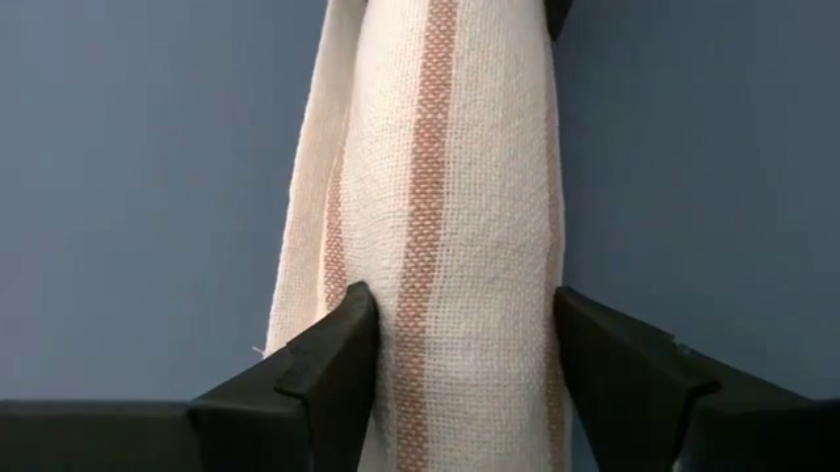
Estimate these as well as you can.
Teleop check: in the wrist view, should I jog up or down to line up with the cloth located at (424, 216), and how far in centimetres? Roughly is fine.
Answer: up 3 cm
